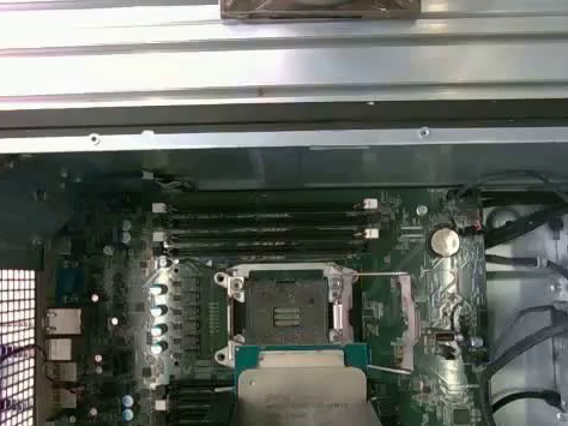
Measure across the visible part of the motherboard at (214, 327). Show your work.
Actual size ≈ 30.0 cm
Opposite edges: (48, 329), (485, 324)
Size in the image = √((485 - 48)² + (329 - 324)²) = 437 px
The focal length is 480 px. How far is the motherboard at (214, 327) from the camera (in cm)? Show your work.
Distance = focal length × actual size / size in the image = 480 × 30.0 / 437 = 33.0 cm
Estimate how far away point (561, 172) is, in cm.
31.0
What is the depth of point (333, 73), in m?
0.38
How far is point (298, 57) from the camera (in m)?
0.38
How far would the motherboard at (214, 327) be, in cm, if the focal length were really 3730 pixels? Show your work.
Distance = focal length × actual size / size in the image = 3730 × 30.0 / 437 = 256.1 cm
